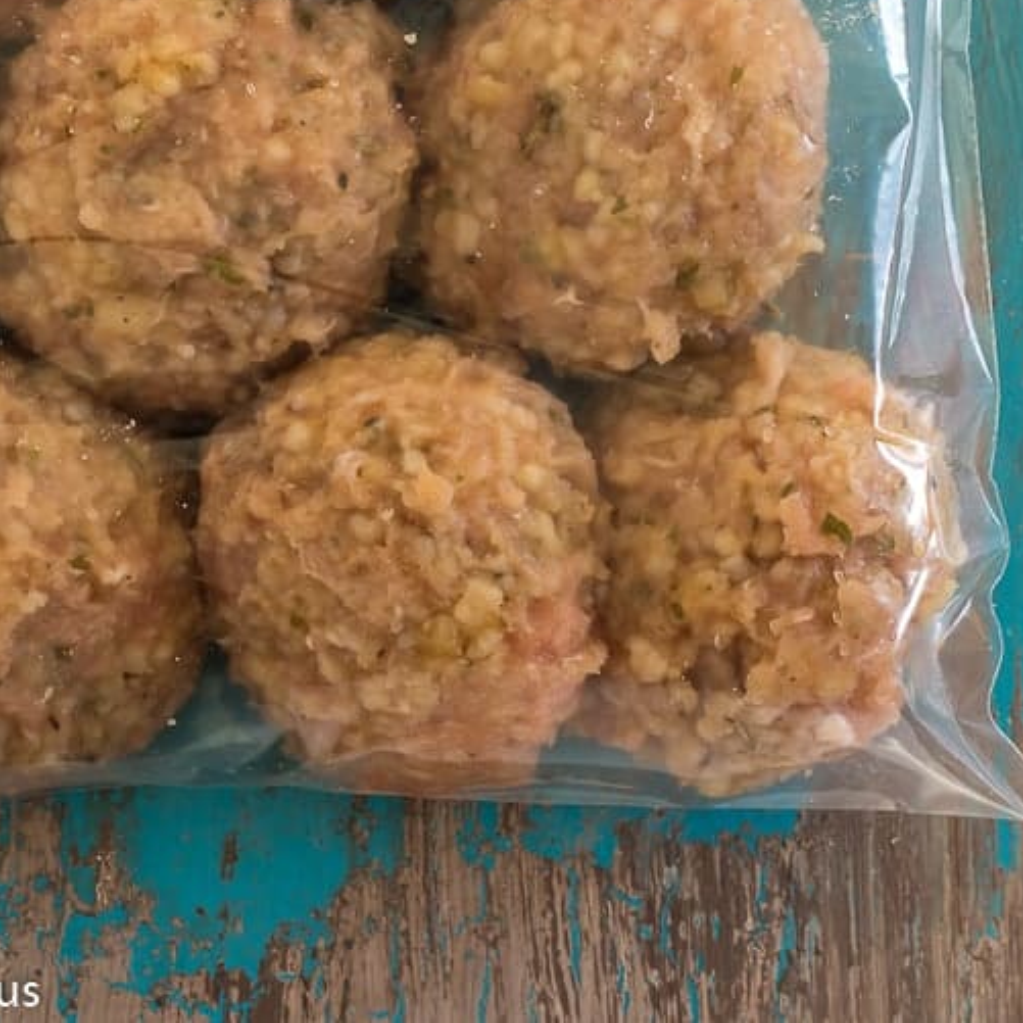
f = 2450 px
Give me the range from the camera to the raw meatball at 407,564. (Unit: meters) 0.225 meters
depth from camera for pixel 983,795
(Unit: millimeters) 258 millimeters
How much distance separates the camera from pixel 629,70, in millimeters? 226 millimeters
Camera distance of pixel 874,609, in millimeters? 229 millimeters
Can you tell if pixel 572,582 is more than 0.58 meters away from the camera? nope
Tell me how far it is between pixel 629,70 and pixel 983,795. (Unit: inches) 3.5 inches
